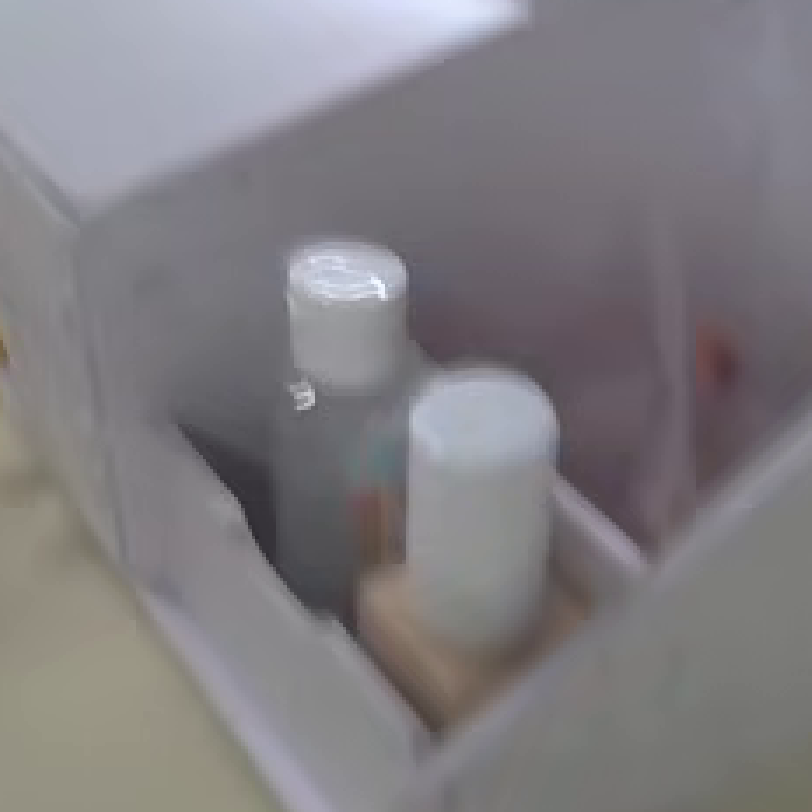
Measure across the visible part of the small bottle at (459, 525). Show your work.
Real size ~ 5.7 cm
Endpoints: (443, 380), (479, 704)
Size in pixels = sqrt((479 - 443)**2 + (704 - 380)**2) = 326 px
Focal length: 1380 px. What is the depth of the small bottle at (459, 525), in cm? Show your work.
Distance = focal length * real size / size in pixels = 1380 * 5.7 / 326 = 24.1 cm
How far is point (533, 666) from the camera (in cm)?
23.1
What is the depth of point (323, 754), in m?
0.273
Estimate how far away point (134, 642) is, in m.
0.335
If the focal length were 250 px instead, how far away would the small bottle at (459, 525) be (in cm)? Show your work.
Distance = focal length * real size / size in pixels = 250 * 5.7 / 326 = 4.4 cm
